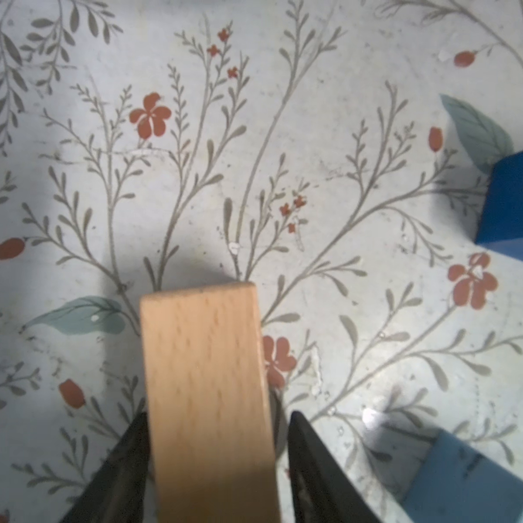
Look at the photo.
Which horizontal and vertical shift centers the end effector on the tan bar at [208, 385]?
2 millimetres to the left, then 31 millimetres up
